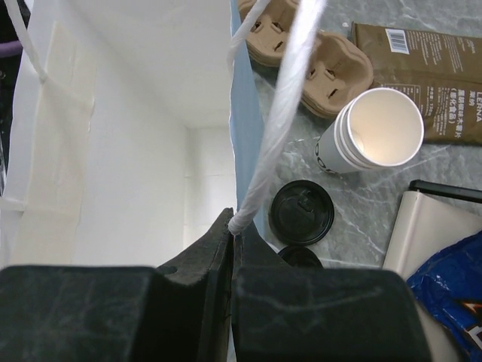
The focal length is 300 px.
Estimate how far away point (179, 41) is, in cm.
23.4
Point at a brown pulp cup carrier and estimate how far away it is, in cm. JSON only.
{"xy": [340, 71], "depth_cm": 43.9}
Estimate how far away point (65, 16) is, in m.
0.187
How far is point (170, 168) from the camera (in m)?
0.335
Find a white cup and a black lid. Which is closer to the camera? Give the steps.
White cup: pixel (375, 133), depth ≈ 35.9 cm
Black lid: pixel (302, 213), depth ≈ 43.4 cm
Depths: 35.9 < 43.4
Answer: white cup
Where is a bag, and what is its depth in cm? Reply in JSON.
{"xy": [121, 175], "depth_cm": 24.3}
